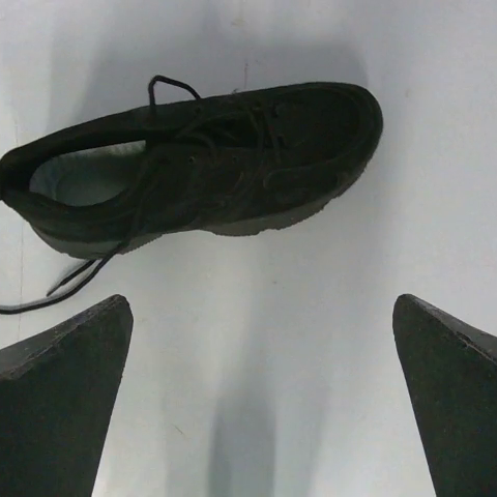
**Give the pixel coordinates of a shoe.**
(233, 167)

